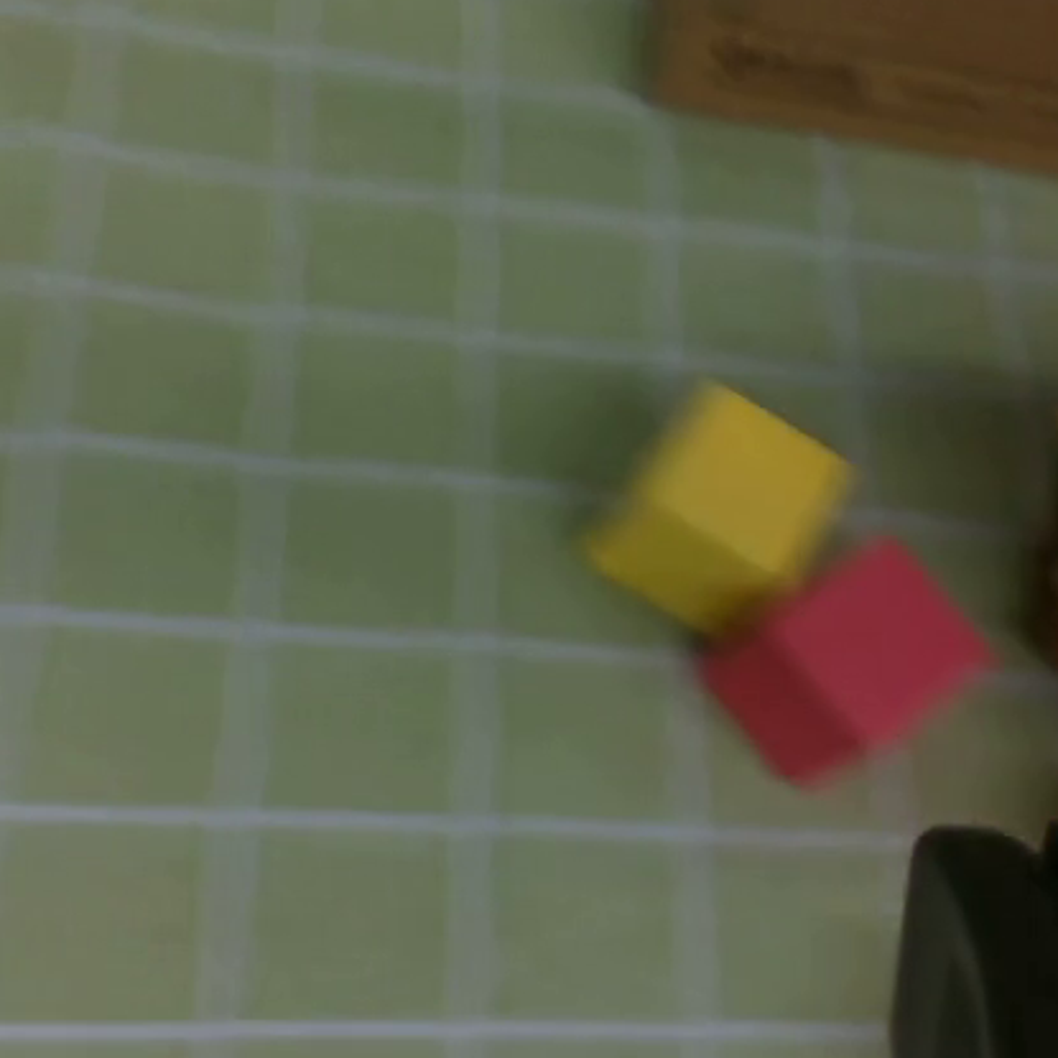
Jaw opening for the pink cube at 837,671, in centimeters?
3.6 cm

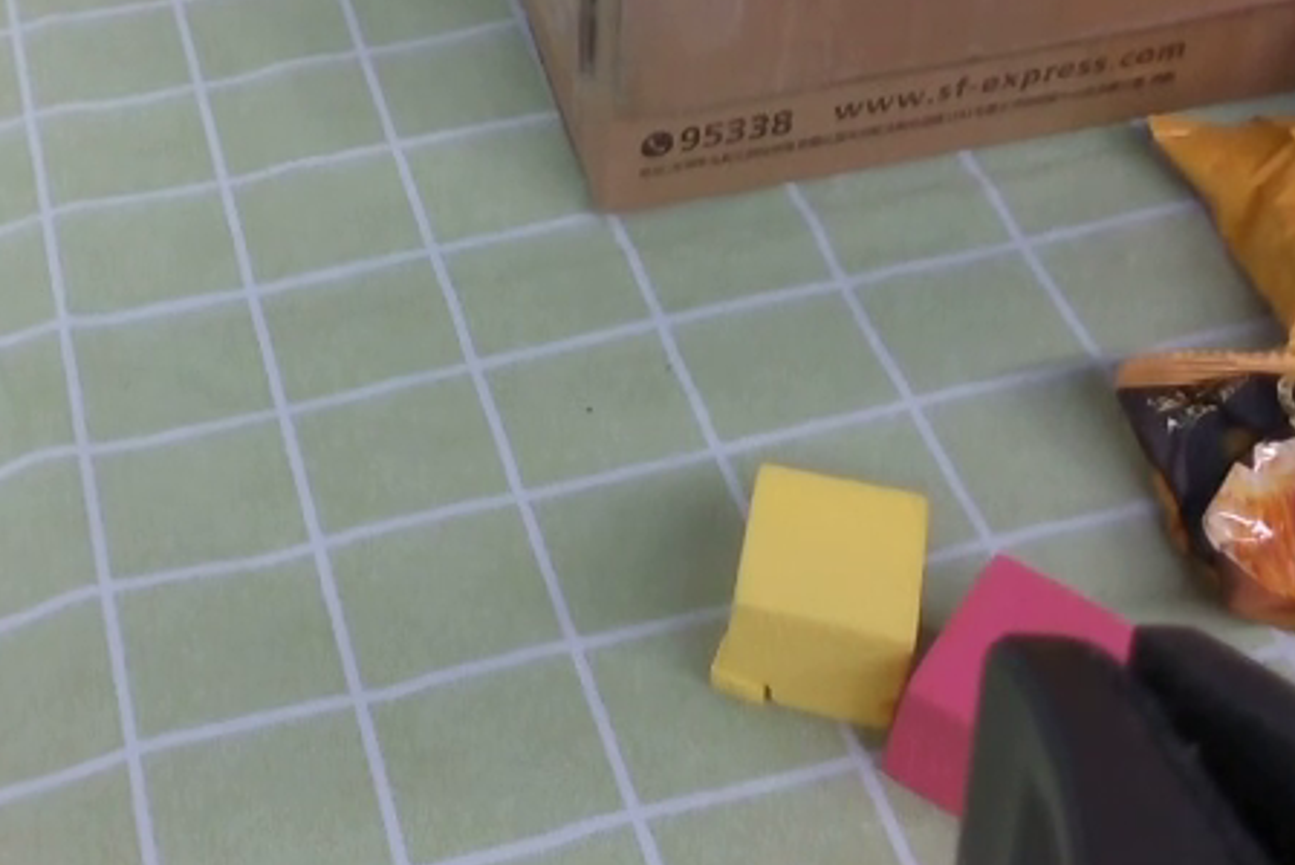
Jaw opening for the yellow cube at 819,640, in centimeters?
3.7 cm

